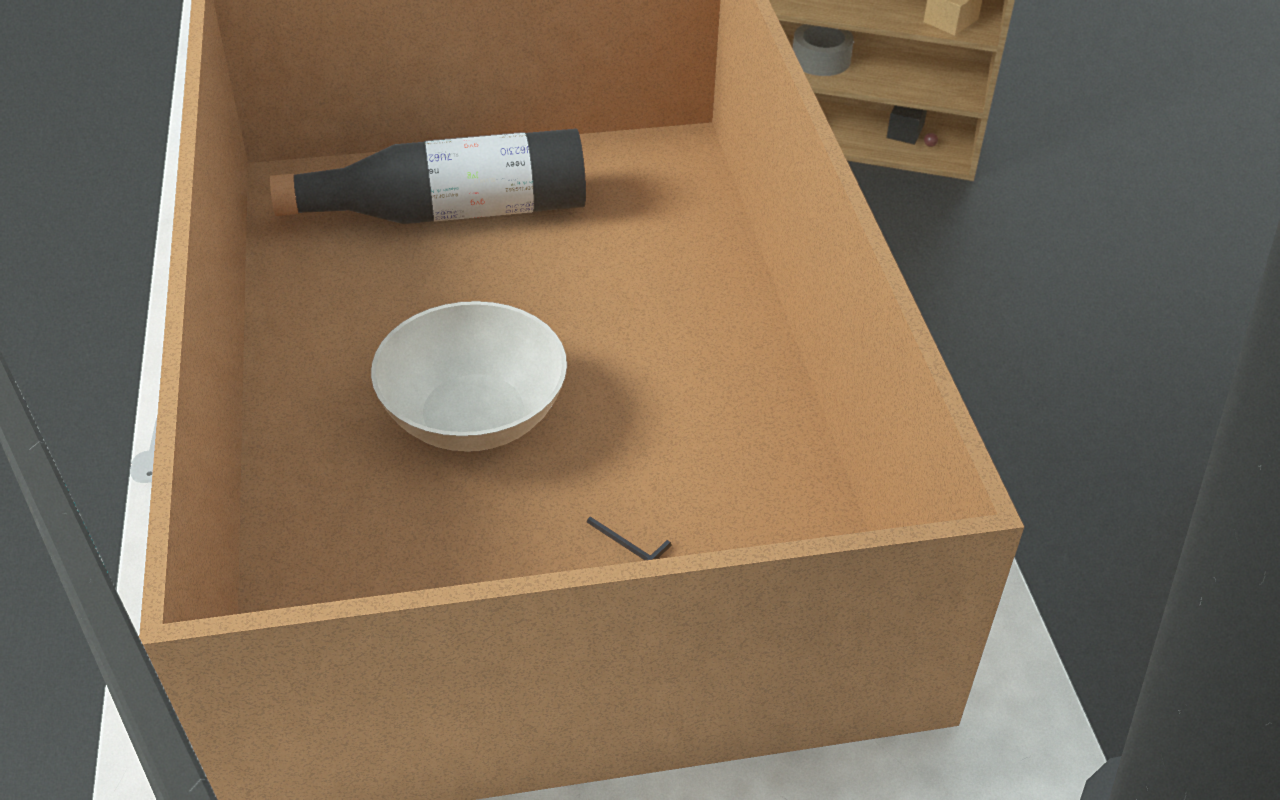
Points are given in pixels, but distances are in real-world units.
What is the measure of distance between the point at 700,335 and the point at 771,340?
0.05 meters

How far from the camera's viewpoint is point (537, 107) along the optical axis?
3.759 feet

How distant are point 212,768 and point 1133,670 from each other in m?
1.42

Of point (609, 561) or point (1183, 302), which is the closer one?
point (609, 561)

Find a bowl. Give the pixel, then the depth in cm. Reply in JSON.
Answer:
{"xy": [469, 374], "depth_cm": 95.9}

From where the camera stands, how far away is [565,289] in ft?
3.38

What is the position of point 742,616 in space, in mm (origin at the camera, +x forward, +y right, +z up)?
(670, 49, -102)

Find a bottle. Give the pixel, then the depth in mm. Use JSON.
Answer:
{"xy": [446, 179], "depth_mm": 1043}

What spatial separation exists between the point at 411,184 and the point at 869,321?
0.39 metres

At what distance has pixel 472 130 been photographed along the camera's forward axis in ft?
3.77

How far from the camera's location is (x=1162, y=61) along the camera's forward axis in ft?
9.38

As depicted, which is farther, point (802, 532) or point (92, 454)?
point (92, 454)

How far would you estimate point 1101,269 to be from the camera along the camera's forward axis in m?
2.38

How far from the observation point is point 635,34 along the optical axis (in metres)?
1.11

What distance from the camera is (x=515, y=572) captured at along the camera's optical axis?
846 mm

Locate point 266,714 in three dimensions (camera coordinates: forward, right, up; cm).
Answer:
(65.6, -17.3, -14.6)

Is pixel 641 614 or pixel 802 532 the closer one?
pixel 641 614

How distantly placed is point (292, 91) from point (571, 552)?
1.533 feet

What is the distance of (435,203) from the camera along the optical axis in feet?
3.44
